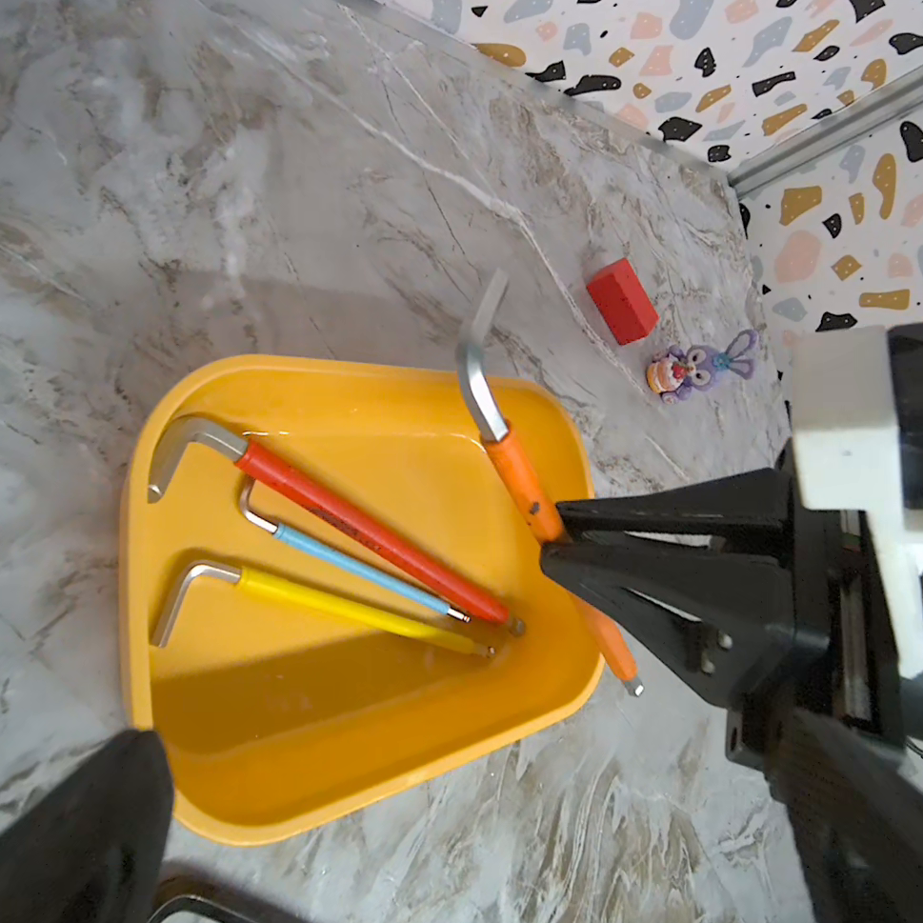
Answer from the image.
the red block along-axis distance ahead of gripper = 426 mm.
L/R offset from the gripper to the red block = 112 mm to the right.
